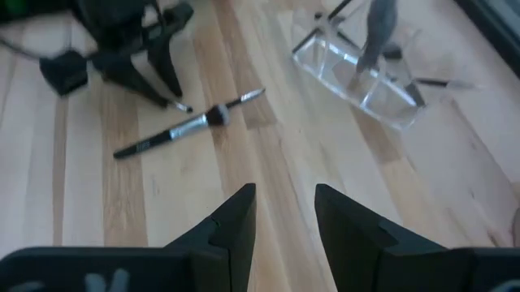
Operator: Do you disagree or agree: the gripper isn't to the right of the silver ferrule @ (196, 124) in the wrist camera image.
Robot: disagree
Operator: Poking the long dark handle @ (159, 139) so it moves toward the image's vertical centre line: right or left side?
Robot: left
